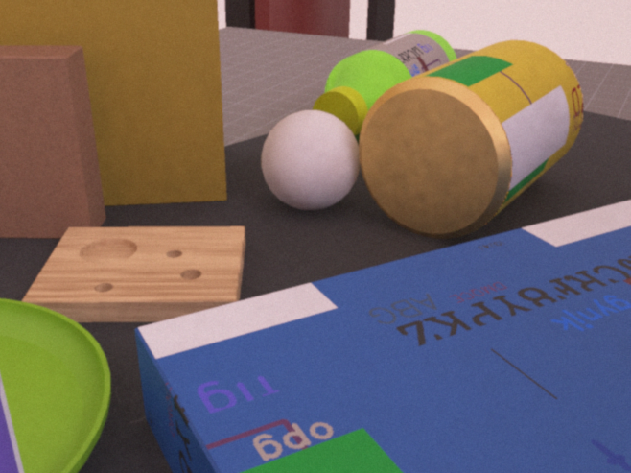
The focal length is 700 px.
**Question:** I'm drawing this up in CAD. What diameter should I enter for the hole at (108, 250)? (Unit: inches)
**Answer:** 1.0in

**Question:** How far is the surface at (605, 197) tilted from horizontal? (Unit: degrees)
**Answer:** 0°

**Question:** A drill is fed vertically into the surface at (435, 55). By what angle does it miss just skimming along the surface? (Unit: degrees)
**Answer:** 42°

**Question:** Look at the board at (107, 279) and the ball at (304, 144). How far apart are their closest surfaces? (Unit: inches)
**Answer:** 1.2in

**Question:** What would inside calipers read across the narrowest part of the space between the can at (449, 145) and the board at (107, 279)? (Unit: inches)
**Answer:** 2.5in

